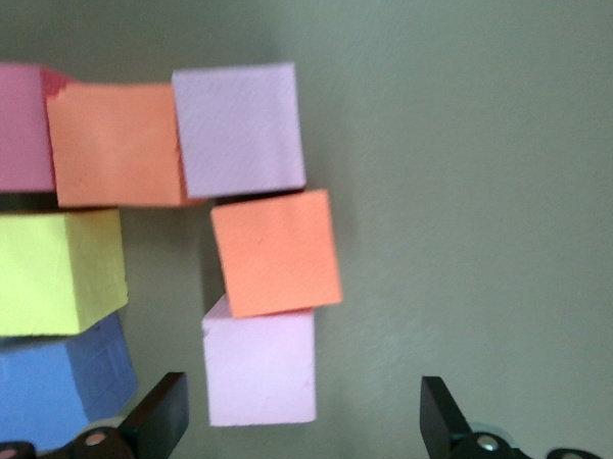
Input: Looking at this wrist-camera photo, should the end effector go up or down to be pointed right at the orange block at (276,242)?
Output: up
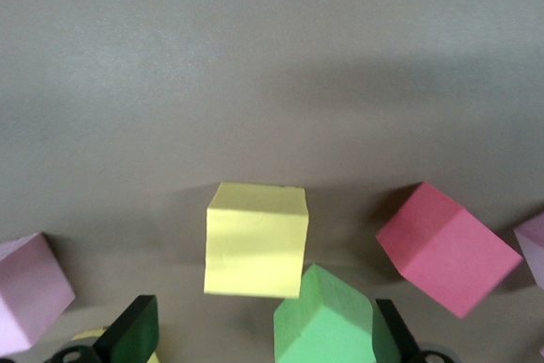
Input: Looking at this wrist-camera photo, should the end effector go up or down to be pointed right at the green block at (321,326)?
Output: down
